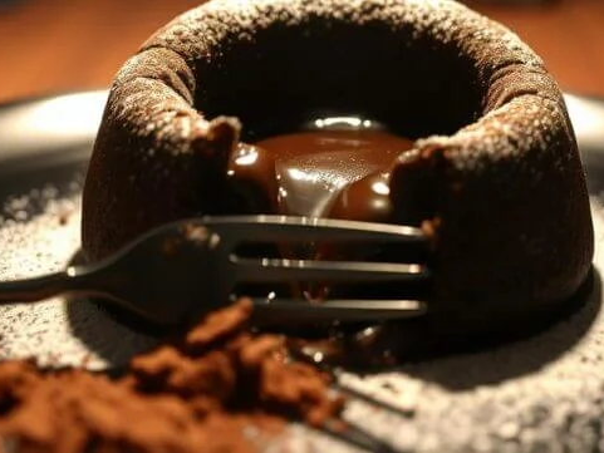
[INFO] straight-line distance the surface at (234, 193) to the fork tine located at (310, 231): 0.7 inches
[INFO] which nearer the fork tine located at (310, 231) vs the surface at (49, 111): the fork tine located at (310, 231)
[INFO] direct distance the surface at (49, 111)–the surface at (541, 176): 4.2 inches
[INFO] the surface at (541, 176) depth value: 12.0 inches
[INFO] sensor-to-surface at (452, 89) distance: 13.2 inches
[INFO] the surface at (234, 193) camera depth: 11.8 inches
